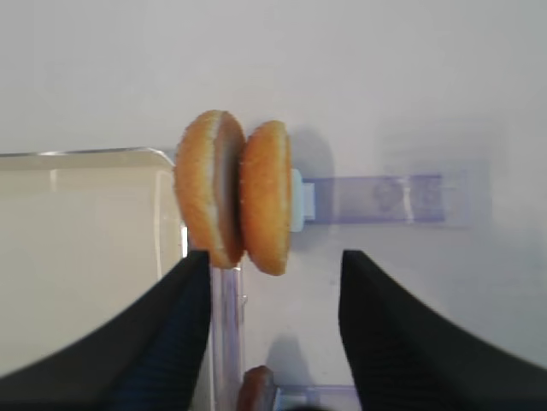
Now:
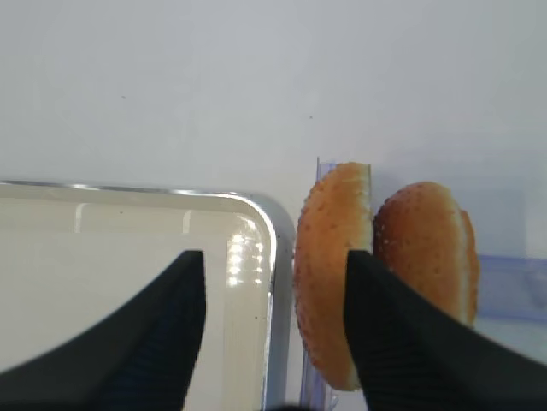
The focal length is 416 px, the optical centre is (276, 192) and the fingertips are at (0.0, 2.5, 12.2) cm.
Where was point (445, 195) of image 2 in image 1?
[277, 127]
